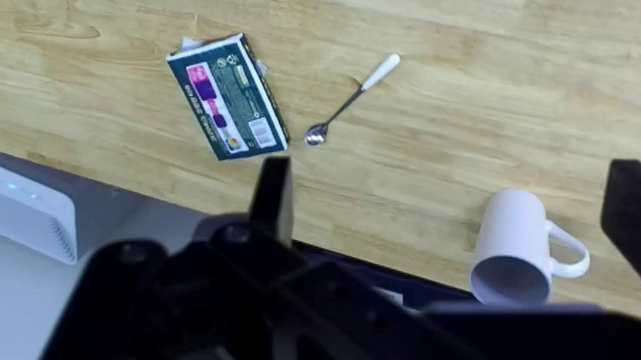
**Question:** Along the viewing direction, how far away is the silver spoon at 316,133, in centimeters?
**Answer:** ~74.2 cm

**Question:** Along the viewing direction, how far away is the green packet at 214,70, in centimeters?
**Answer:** ~71.9 cm

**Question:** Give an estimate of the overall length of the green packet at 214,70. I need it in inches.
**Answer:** ~6.3 in

